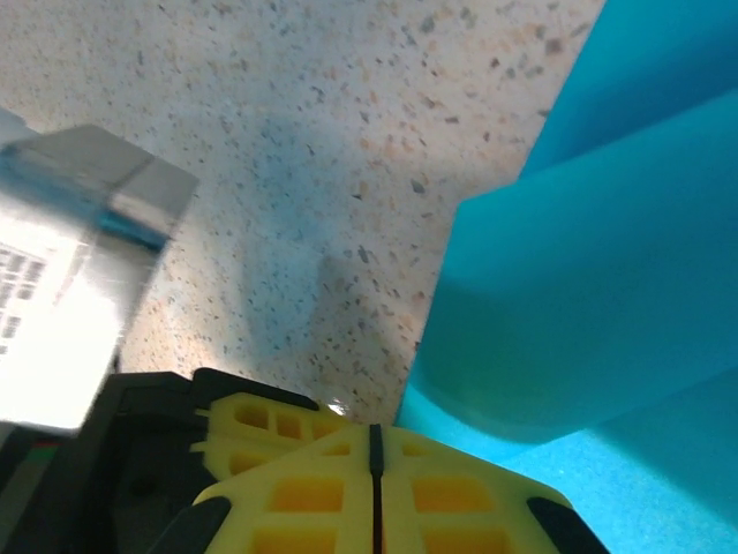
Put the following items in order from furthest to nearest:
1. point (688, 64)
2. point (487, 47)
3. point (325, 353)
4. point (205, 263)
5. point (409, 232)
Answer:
1. point (205, 263)
2. point (325, 353)
3. point (409, 232)
4. point (487, 47)
5. point (688, 64)

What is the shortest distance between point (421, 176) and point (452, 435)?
2.62 inches

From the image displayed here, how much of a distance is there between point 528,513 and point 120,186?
72mm

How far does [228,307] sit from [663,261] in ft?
0.504

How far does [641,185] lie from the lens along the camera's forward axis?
0.237 feet

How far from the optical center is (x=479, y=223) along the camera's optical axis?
0.323 ft

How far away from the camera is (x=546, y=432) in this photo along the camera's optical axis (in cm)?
9.7

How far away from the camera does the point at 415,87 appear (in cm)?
10.4

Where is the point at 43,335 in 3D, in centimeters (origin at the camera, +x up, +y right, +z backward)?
(-0.8, -4.8, -6.6)

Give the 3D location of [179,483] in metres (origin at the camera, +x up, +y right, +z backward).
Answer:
(-0.043, -0.041, -0.096)

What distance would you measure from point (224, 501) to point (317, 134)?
0.320 feet

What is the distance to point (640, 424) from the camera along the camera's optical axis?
0.085 meters

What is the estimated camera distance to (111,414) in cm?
10.5

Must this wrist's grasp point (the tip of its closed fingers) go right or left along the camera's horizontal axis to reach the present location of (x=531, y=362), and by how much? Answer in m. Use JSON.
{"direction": "right", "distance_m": 0.033}

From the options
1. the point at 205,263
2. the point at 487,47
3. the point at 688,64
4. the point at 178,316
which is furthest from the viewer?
the point at 178,316

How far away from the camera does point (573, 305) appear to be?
0.283 ft

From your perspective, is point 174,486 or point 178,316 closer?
point 174,486

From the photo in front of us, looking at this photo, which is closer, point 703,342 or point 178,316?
point 703,342

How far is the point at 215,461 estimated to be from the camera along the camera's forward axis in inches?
4.04

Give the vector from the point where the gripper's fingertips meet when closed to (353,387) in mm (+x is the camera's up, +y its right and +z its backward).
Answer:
(1, -7, -51)

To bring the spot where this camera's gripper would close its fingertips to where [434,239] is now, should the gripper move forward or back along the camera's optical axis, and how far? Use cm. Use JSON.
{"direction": "forward", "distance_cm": 1.7}

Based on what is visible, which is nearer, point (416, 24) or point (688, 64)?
point (688, 64)

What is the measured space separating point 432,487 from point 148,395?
7.9 cm

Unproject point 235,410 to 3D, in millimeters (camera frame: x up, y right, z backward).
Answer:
(-35, -37, -122)

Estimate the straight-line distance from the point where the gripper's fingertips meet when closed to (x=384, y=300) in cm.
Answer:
4.4

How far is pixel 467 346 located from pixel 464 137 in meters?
0.048

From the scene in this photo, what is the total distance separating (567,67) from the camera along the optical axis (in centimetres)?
8.2
